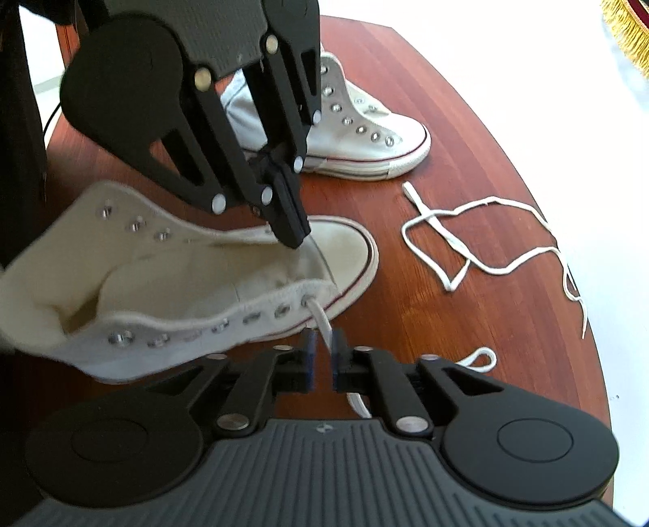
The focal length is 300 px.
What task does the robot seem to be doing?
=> Lacing a shoe
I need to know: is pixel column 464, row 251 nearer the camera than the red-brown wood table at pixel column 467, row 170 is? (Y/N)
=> Y
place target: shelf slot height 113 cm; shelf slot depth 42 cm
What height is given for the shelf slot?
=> The shelf slot height is given as 113 cm.
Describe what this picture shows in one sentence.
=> Two black robotic grippers are working around a pair of white canvas sneakers on a reddish-brown wooden table, with a loose white shoelace lying nearby.
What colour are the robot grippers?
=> Black and dark grey
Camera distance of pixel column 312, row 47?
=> roughly 127 mm
